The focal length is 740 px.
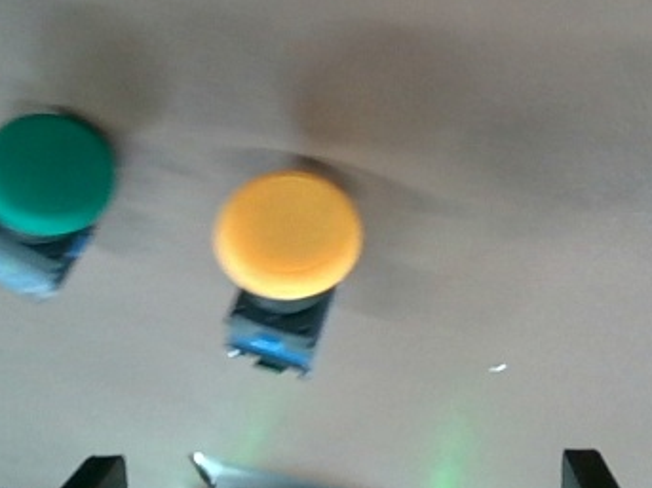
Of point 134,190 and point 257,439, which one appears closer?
point 134,190

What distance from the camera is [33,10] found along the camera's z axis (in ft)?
0.65

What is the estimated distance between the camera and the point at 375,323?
28.5 cm

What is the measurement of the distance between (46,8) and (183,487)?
17.55 inches

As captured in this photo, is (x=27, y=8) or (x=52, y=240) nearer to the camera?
(x=27, y=8)

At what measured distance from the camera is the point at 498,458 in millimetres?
361

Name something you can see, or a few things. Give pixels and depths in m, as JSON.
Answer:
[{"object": "green button", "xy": [44, 185], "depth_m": 0.221}]

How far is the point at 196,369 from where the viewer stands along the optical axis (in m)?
0.37

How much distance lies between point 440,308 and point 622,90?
11.9cm

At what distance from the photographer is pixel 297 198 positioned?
0.670 feet

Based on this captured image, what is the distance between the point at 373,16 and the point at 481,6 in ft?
0.08

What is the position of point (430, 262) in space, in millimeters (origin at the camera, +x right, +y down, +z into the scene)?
(35, 6, 241)

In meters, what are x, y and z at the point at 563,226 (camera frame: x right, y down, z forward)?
(0.069, -0.005, 0.207)

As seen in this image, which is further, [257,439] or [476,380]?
[257,439]

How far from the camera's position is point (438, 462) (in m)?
0.39

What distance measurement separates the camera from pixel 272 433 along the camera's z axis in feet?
1.38

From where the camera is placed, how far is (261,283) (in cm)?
19.7

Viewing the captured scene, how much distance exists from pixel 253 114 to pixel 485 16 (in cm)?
7.6
